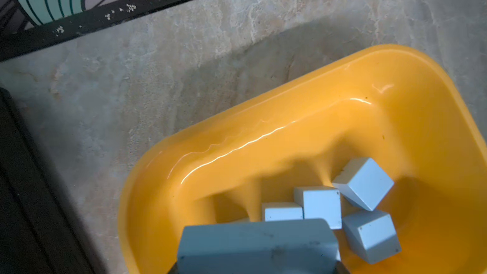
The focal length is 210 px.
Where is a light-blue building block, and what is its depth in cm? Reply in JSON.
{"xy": [364, 184], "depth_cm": 17.4}
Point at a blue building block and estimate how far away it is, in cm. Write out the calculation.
Position in the image: (266, 260)
Edge pixels: (178, 268), (336, 257)
Size in pixels = sqrt((336 - 178)^2 + (268 - 257)^2) = 158 px
Physical size: about 6.0 cm
Distance from the camera = focal length * physical size / size in pixels = 210 * 6.0 / 158 = 8.0 cm
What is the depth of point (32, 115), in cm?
19.7
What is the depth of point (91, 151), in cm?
19.7
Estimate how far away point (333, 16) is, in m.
0.224
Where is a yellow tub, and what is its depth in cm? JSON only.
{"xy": [379, 105], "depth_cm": 21.0}
